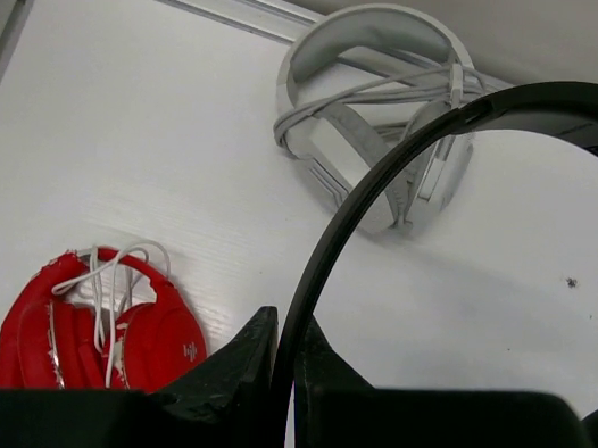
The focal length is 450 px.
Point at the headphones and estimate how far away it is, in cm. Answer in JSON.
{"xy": [49, 348], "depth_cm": 30.5}
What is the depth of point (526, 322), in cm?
43.1
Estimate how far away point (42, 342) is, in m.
0.305
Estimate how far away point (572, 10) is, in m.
0.371
